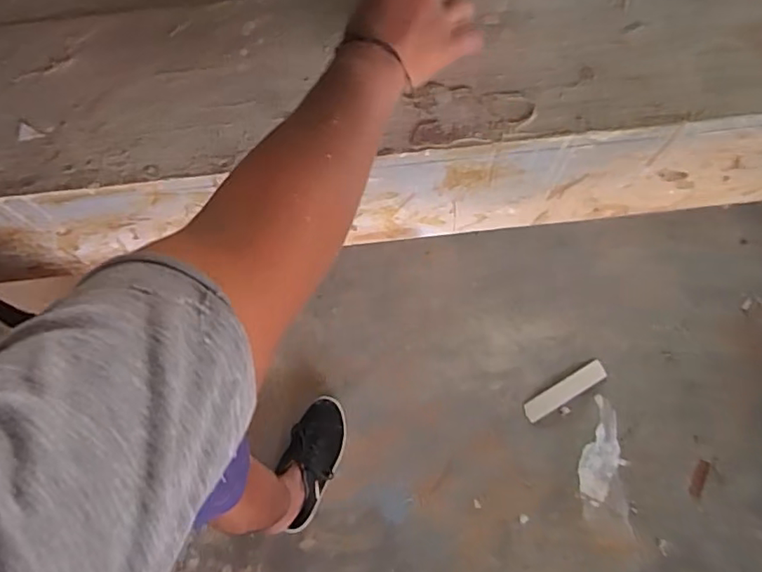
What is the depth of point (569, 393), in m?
1.228
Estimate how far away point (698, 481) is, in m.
1.177
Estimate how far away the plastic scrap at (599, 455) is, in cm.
119.2
